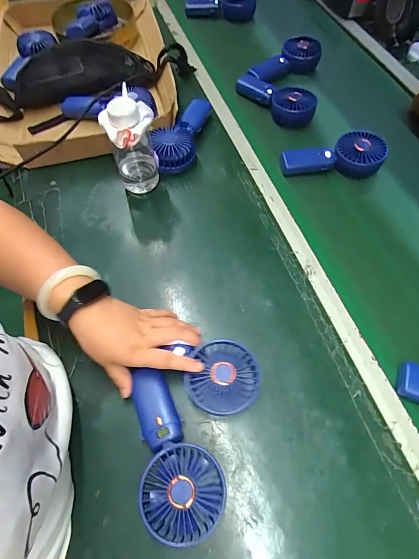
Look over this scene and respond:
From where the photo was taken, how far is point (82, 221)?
0.532 meters

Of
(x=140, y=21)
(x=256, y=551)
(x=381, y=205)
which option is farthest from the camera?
(x=140, y=21)

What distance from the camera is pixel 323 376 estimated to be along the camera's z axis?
424 millimetres

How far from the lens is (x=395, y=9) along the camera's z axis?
77.6cm

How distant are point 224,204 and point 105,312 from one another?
0.281 metres

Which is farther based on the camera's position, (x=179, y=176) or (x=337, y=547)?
(x=179, y=176)

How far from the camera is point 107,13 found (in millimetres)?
695

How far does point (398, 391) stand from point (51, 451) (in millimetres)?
400

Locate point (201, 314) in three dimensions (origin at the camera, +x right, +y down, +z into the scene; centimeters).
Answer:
(-1.1, 5.1, 47.7)

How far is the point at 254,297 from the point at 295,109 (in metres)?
0.390

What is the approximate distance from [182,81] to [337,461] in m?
0.733

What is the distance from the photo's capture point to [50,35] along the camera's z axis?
0.676 metres

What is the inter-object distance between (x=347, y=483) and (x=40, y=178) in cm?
64.7

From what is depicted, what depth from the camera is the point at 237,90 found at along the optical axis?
2.288ft

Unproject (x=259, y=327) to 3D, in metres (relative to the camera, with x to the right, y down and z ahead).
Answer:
(0.069, 0.067, 0.459)

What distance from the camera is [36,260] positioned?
37.0 centimetres

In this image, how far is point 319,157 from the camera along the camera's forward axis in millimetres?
586

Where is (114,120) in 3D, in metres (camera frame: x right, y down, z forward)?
(-0.130, -0.218, 0.449)

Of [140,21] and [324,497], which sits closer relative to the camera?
[324,497]

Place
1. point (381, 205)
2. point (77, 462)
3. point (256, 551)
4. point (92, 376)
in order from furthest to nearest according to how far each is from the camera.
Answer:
point (381, 205) → point (92, 376) → point (77, 462) → point (256, 551)

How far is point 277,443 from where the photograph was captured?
391mm

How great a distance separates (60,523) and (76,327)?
19.1cm

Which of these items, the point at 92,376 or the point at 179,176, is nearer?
the point at 92,376
